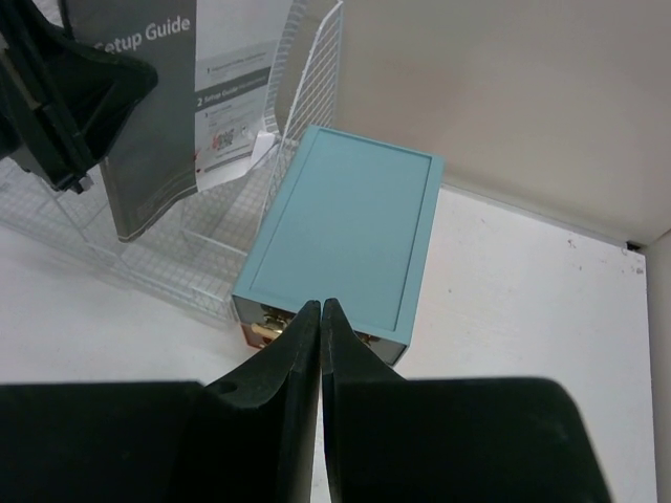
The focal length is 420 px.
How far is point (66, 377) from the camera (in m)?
0.456
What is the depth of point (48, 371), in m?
0.458
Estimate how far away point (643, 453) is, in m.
0.462
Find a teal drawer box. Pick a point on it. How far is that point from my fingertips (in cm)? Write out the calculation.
Where the fingertips would meet: pixel (323, 308), depth ≈ 14.9 cm
Teal drawer box: pixel (346, 231), depth ≈ 41.1 cm
Ahead = object depth − fingertip depth = 41.1 − 14.9 = 26.2 cm
Right of the fingertips ≈ 1.4 cm
Down from the fingertips ≈ -4.2 cm
Distance = √(ahead² + right² + down²) = √(26.2² + 1.4² + (-4.2)²) = 26.6 cm
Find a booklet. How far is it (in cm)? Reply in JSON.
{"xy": [187, 140], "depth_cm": 33.5}
